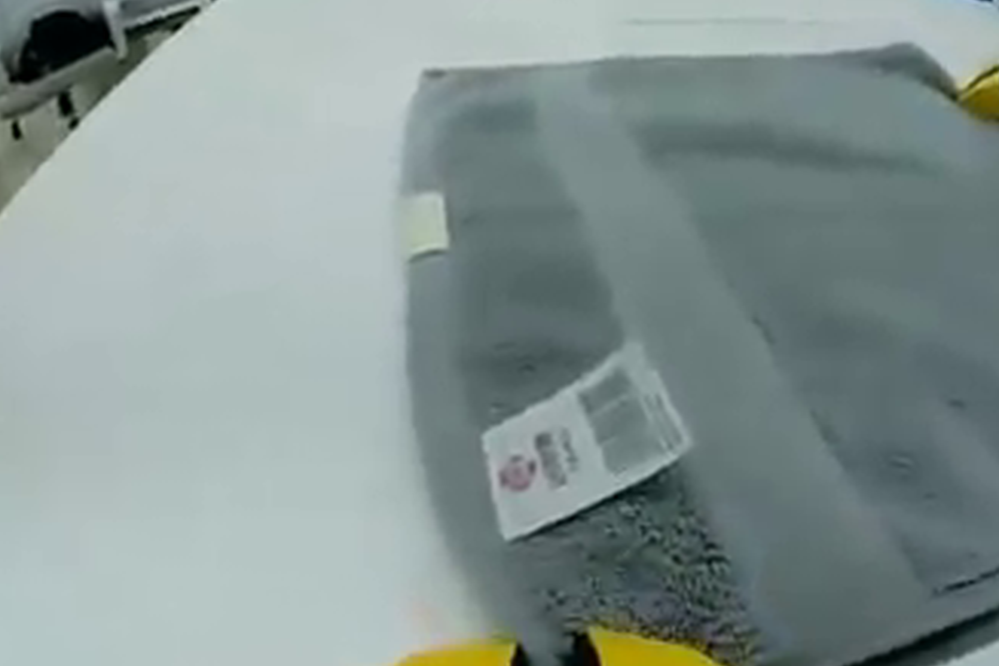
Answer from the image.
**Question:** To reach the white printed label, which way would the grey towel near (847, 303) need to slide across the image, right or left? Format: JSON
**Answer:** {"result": "left"}

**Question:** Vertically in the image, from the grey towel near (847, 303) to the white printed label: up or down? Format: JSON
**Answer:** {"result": "down"}

